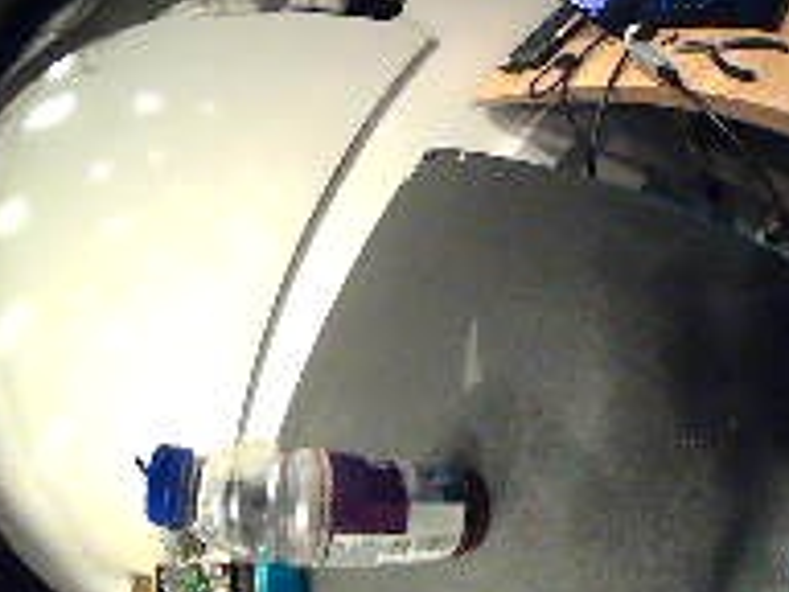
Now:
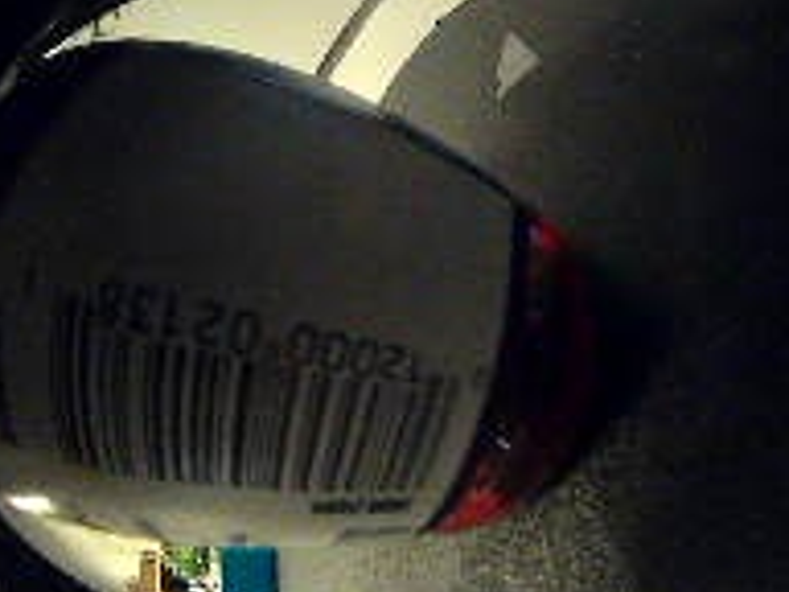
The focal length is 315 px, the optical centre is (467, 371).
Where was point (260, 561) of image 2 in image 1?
[295, 588]
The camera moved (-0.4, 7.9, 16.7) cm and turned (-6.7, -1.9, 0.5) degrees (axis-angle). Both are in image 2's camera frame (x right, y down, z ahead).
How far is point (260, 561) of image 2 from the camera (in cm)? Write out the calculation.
In image 1: (295, 588)
Lens distortion: too large to triangulate
Depth ≈ 35.9 cm
